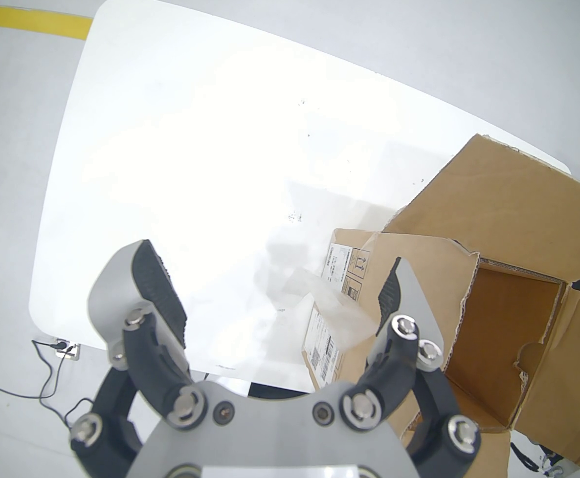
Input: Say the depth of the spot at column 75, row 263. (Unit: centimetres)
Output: 35.4 centimetres
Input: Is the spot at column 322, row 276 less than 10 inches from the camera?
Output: Nope
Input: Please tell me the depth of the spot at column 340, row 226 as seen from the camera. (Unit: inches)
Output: 16.6 inches
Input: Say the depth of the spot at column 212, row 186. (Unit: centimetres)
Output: 38.1 centimetres
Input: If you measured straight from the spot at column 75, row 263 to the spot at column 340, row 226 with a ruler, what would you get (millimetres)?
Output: 458 millimetres
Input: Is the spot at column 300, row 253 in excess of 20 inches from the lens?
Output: Nope
